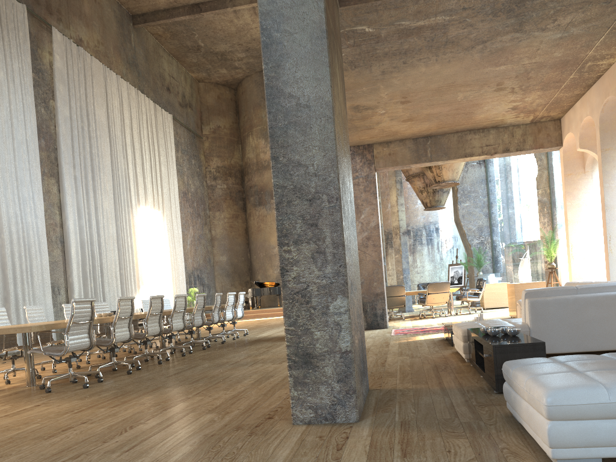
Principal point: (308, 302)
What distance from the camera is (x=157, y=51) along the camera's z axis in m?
21.3

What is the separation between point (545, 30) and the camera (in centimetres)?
652

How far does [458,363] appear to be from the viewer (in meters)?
5.56

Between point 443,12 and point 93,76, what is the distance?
44.7ft

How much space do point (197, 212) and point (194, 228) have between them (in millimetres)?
942

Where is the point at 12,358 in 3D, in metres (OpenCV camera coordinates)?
(-4.01, 0.77, 7.19)

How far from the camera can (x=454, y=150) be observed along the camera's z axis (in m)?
10.7

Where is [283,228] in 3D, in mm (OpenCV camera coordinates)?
(-161, -490, 3493)

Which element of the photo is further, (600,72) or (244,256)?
(244,256)

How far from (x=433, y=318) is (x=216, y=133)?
1747 cm

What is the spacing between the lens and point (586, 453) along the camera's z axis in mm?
2321

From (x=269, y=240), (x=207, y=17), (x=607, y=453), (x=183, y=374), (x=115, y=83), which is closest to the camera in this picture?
(x=607, y=453)

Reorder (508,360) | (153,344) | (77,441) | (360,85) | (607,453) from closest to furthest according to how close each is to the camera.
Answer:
(607,453)
(77,441)
(508,360)
(360,85)
(153,344)

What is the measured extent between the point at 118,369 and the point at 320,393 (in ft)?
16.2

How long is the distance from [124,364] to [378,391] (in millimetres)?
3950

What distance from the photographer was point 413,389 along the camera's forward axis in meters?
4.38

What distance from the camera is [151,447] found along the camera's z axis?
324cm

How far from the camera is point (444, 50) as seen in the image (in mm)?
6823

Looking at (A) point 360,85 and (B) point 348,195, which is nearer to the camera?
(B) point 348,195

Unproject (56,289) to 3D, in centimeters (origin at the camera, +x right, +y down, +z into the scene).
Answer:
(-663, -34, 1396)

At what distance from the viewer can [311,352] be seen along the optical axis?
3.49 metres

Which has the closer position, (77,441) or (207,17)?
(77,441)

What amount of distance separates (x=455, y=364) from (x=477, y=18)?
3.96 meters
